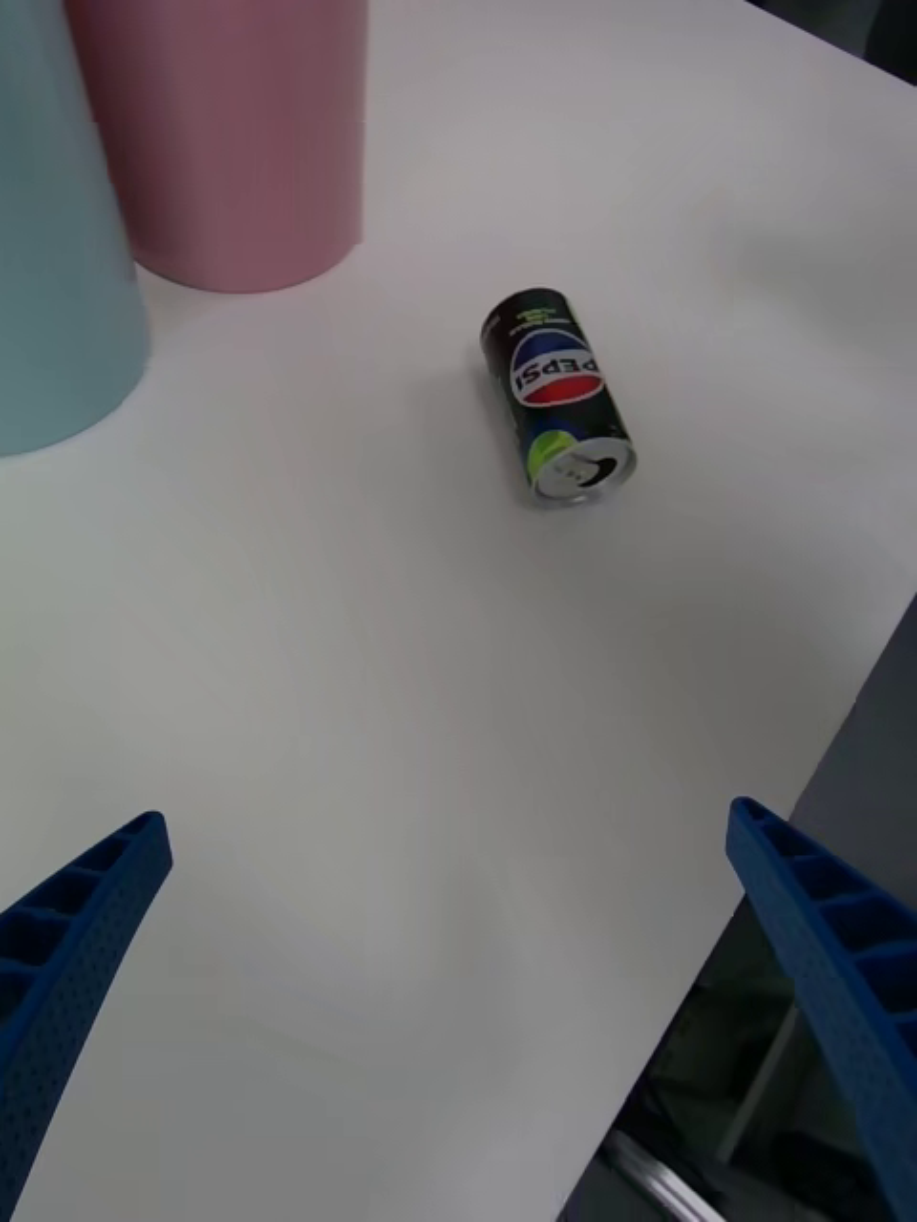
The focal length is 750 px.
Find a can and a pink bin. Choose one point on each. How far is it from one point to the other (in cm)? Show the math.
Can: at (568, 434), depth ≈ 34.2 cm
Pink bin: at (224, 146), depth ≈ 34.6 cm
Difference across the image ≈ 20.9 cm
Depth difference = 34.6 − 34.2 = 0.4 cm
Straight-line distance = √(difference across the image² + depth difference²) = √(20.9² + 0.4²) = 20.9 cm
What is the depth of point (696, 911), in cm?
29.8
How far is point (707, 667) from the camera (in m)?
0.346
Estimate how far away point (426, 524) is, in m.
0.364
